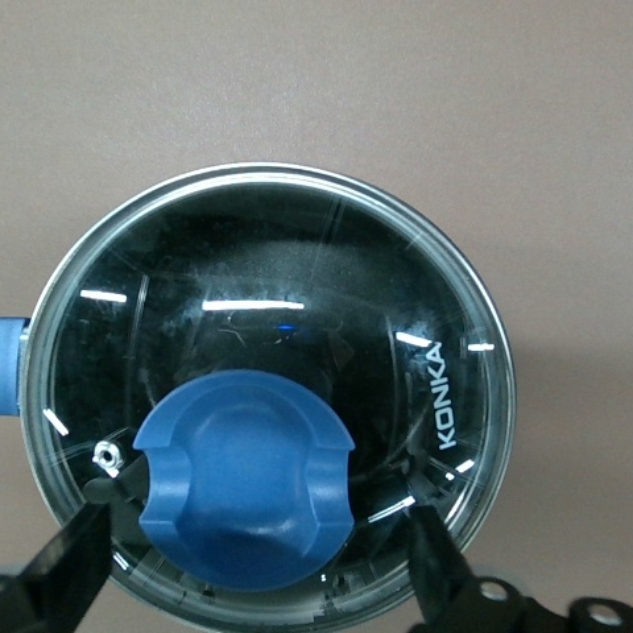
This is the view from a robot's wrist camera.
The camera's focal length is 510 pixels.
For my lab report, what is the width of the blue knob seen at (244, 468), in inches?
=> 2.0 inches
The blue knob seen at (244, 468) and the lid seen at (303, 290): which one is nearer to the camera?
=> the blue knob
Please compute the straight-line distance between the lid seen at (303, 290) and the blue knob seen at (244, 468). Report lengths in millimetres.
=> 63 millimetres
